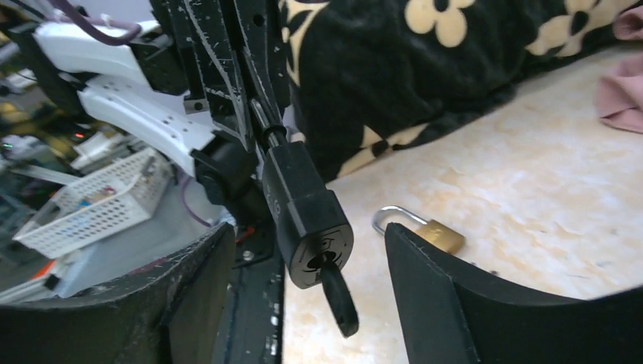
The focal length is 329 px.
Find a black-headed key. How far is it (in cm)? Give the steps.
Position in the image: (339, 303)
Edge pixels: (325, 262), (353, 333)
Apparent size = sqrt((353 - 325)^2 + (333 - 262)^2) = 76 px
Actual size: about 2.8 cm
Distance = focal length * actual size / apparent size = 329 * 2.8 / 76 = 12.1 cm
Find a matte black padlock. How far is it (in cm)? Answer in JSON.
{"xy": [308, 205], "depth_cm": 12.4}
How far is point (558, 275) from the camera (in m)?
0.28
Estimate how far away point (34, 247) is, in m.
0.71
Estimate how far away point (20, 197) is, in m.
2.86
